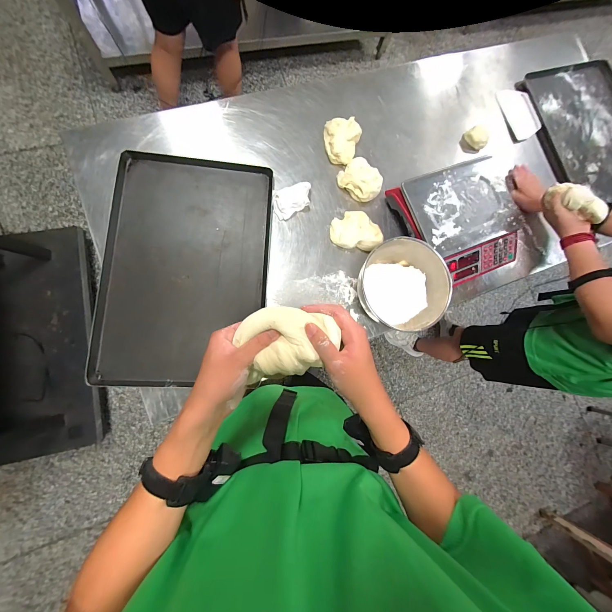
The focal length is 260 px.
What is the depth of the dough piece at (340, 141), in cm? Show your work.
Endpoints: (342, 117), (342, 166)
True span ~ 14.2 cm
Span in the image = 166 - 117 = 49 px
Distance from the camera = focal length * true span / span in the image = 260 * 14.2 / 49 = 75.3 cm
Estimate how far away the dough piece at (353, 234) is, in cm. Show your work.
Endpoints: (329, 235), (383, 235)
True span ~ 15.4 cm
Span in the image = 383 - 329 = 54 px
Distance from the camera = focal length * true span / span in the image = 260 * 15.4 / 54 = 74.1 cm
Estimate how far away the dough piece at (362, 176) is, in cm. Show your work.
Endpoints: (345, 167), (378, 194)
True span ~ 12.6 cm
Span in the image = sqrt((378 - 345)**2 + (194 - 167)**2) = 43 px
Distance from the camera = focal length * true span / span in the image = 260 * 12.6 / 43 = 76.2 cm
